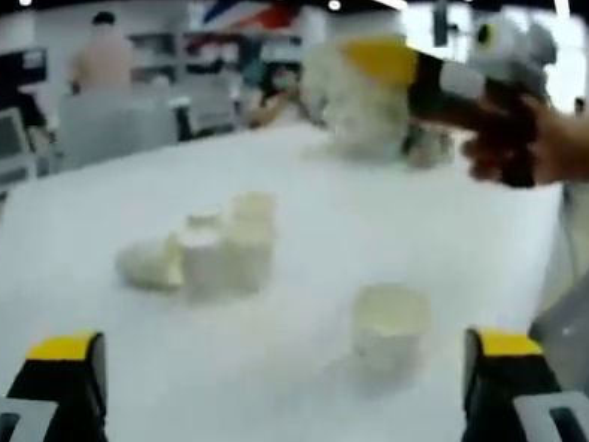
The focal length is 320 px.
Query: Looking at this photo, what's the depth of point 465,184 (cm)? Reply in plain English.
Result: Roughly 78.8 centimetres.
Query: Taking 230 centimetres as the threshold, is point 149,79 beyond it from the camera? Answer yes or no.
Result: Yes
Query: Tell me: point 307,345 or point 76,365, which is nearer the camera? Reply in plain English.
Result: Closer: point 76,365
Query: Is it point 437,375 or point 324,21 that's farther from the camera? Reply in plain English.
Result: Point 324,21 is farther.
